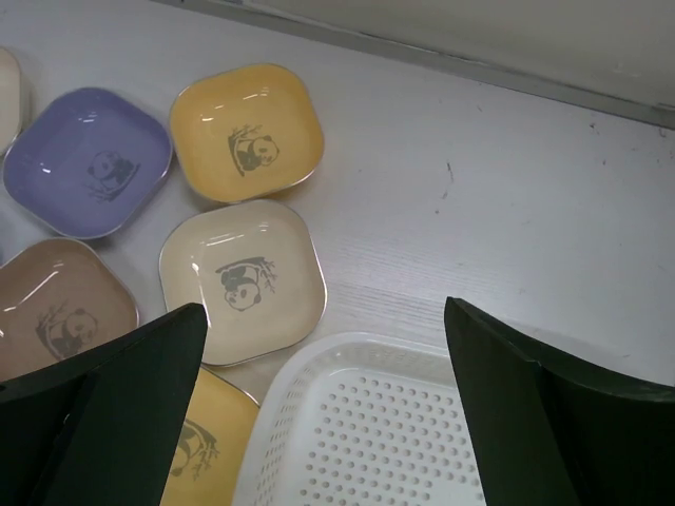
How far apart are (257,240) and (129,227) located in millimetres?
132

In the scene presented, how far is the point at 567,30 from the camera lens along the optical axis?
1.390 ft

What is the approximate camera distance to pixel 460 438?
1.252ft

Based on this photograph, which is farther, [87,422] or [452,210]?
[452,210]

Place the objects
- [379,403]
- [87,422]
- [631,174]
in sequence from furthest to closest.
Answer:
[631,174] → [379,403] → [87,422]

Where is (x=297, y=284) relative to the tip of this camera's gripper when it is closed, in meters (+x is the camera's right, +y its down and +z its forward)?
(-0.036, 0.008, 0.265)

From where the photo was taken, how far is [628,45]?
425mm

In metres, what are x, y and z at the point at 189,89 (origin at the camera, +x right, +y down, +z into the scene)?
(-0.153, -0.170, 0.422)

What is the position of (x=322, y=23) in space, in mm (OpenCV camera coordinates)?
(-20, -273, 486)

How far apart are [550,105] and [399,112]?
17.4 cm

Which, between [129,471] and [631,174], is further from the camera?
[631,174]

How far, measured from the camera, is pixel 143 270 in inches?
16.24

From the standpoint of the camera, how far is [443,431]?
0.382 m

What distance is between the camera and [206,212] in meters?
0.420

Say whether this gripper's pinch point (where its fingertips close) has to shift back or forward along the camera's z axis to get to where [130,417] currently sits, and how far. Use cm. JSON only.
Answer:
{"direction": "back", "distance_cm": 5.3}

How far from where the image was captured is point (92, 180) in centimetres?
43.2

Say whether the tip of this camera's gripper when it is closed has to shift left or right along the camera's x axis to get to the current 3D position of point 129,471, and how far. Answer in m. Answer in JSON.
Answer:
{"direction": "left", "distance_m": 0.043}

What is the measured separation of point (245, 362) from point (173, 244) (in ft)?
0.453

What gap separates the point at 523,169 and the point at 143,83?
430 mm

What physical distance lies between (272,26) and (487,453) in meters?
0.506

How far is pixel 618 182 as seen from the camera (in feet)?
1.482

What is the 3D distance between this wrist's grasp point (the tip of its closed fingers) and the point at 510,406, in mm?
72

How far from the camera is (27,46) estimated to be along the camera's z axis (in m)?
0.466

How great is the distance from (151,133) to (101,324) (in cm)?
19.8

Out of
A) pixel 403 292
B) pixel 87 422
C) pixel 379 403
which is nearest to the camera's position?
pixel 87 422

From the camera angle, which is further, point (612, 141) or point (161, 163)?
point (612, 141)

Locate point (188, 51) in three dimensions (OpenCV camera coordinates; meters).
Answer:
(-0.173, -0.234, 0.472)
